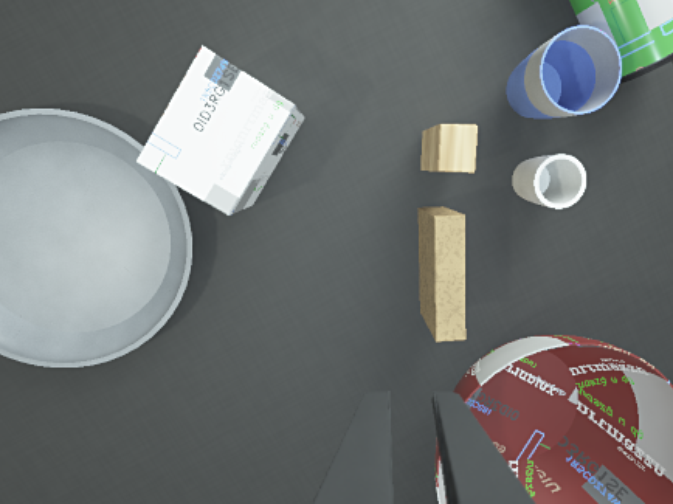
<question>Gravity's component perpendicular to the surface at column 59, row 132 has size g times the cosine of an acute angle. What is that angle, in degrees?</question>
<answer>30 degrees.</answer>
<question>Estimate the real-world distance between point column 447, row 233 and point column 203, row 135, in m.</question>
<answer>0.15m.</answer>
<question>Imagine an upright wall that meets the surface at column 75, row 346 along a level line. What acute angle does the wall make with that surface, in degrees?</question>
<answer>55 degrees.</answer>
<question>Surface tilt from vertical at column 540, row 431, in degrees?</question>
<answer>90 degrees.</answer>
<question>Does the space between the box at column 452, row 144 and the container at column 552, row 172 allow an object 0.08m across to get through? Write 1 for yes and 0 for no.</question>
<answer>0</answer>
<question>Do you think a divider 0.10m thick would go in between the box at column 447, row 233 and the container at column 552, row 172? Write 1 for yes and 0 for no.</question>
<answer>0</answer>
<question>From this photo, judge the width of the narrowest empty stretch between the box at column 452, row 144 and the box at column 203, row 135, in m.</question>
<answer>0.08m.</answer>
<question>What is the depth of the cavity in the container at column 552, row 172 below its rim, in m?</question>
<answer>0.04m.</answer>
